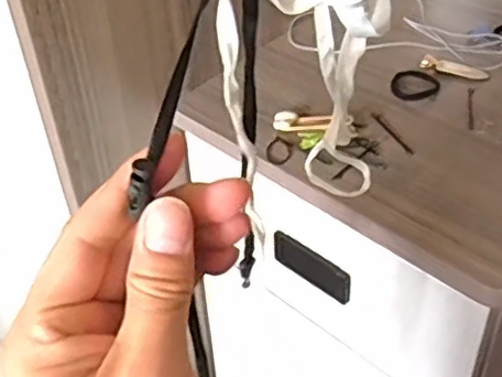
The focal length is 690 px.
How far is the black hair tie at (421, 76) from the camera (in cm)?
56.8
